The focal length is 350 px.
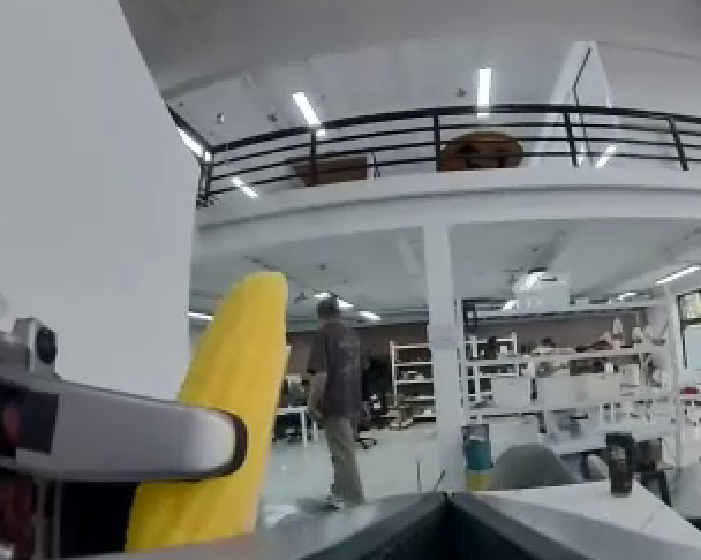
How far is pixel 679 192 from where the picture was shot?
2.296 m

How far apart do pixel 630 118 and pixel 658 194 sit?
3.538 feet

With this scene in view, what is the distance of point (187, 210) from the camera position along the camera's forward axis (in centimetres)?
149.1

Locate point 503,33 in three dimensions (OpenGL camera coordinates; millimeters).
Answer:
(1598, 2968, -3463)

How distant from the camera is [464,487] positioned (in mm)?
2366

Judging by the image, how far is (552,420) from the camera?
258.3 centimetres

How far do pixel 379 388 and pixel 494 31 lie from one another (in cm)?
635.0

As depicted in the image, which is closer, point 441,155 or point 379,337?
point 441,155

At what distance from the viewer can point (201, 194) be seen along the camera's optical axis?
13.346ft

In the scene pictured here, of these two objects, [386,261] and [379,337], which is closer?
[386,261]

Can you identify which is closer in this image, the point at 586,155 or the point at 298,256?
the point at 586,155

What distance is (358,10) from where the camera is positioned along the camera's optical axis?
3761 millimetres

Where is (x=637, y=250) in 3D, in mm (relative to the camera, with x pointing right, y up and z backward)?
(3804, 537, -3714)

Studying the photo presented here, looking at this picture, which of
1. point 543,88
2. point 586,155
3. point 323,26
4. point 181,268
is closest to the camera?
point 181,268

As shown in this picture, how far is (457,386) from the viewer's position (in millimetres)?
2602

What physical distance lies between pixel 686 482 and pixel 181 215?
12.312 feet

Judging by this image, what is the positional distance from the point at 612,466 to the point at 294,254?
4135 millimetres

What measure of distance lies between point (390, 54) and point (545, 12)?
2.447 m

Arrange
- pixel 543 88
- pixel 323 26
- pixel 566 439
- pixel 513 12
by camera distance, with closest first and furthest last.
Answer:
pixel 566 439, pixel 513 12, pixel 323 26, pixel 543 88

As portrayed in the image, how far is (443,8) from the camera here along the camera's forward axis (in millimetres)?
3497

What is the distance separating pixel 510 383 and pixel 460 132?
2.837 m

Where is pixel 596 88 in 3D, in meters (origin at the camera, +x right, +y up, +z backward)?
(2.824, 2.500, -3.394)

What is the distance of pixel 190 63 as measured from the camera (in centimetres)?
452.9
